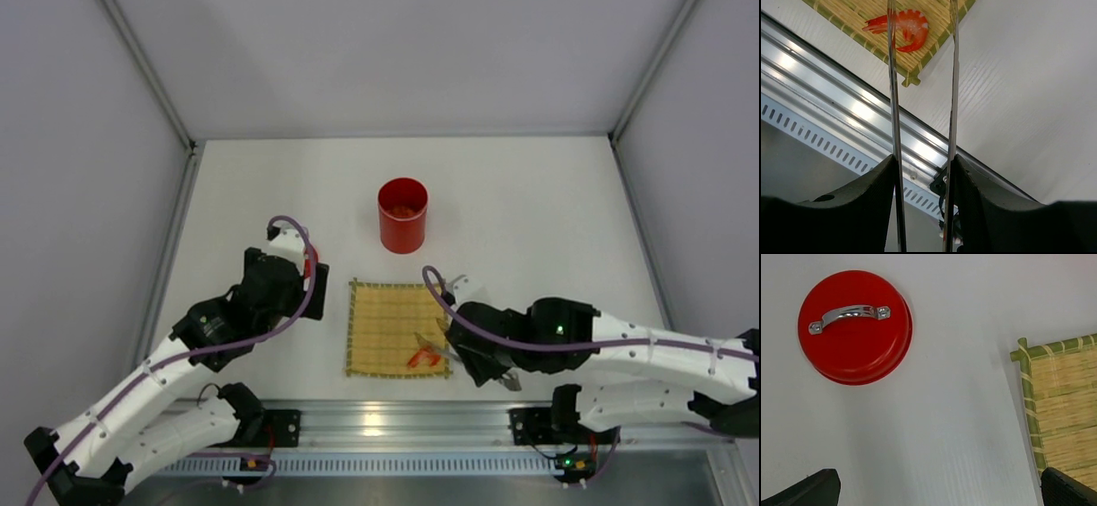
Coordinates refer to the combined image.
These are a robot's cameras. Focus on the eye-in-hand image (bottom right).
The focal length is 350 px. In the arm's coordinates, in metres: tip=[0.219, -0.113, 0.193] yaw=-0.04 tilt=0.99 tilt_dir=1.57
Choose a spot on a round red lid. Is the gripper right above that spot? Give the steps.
Round red lid: pixel (855, 342)
Where the gripper would land: (950, 475)
Error right in the image ≈ -0.085 m
Error up in the image ≈ 0.122 m
Image right, in the arm's axes = (cos(yaw), sin(yaw)) = (cos(-0.04), sin(-0.04)) = (0.999, -0.040)
Image up, in the arm's axes = (-sin(yaw), cos(yaw)) = (0.040, 0.999)
Move = error right × image right + error up × image up = -0.085 × (0.999, -0.040) + 0.122 × (0.040, 0.999) = (-0.080, 0.125) m
New position = tip + move = (0.219, -0.113) + (-0.080, 0.125) = (0.139, 0.012) m
Distance to move = √((-0.080)² + 0.125²) = 0.148 m
Lined up (within 0.02 m)? 0.148 ≥ 0.02, so no
